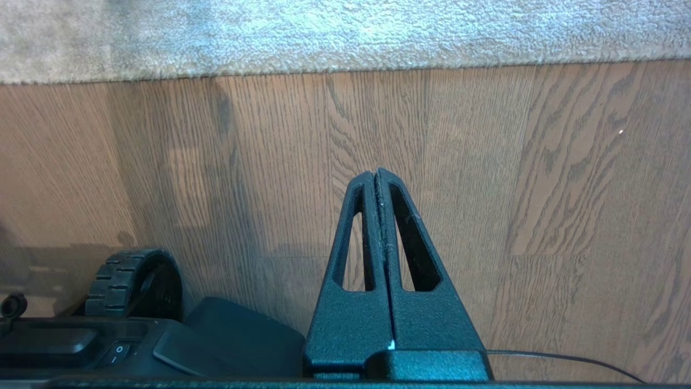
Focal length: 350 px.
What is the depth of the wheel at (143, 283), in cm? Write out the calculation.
True size ≈ 12.0 cm
Opposite edges: (94, 281), (181, 285)
Size in the image = √((181 - 94)² + (285 - 281)²) = 87 px
Depth = focal length × true size / size in the image = 350 × 12.0 / 87 = 48.3 cm
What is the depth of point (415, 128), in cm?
44.5
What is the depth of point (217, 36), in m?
0.41
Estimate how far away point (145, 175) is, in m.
0.49
